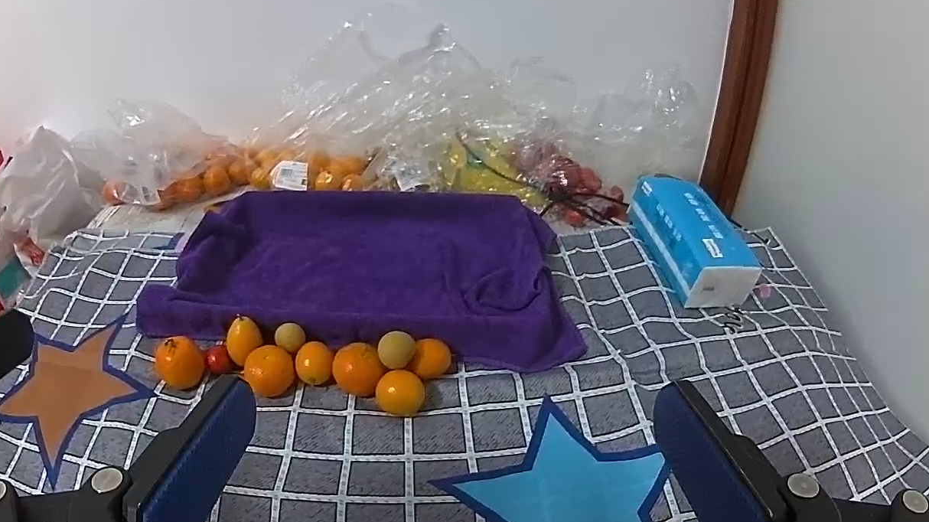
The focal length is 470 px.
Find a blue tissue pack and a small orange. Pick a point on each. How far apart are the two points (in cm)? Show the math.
Blue tissue pack: pixel (703, 259), depth ≈ 39.7 cm
Small orange: pixel (359, 369), depth ≈ 33.3 cm
Difference in the image plane ≈ 31.1 cm
Depth difference = 39.7 - 33.3 = 6.4 cm
Straight-line distance = √(difference in the image plane² + depth difference²) = √(31.1² + 6.4²) = 31.8 cm
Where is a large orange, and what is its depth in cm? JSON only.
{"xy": [176, 359], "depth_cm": 31.8}
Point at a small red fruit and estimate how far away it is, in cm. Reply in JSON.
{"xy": [218, 359], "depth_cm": 34.1}
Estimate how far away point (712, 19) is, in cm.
57.9
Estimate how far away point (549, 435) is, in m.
0.314
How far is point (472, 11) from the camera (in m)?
0.576
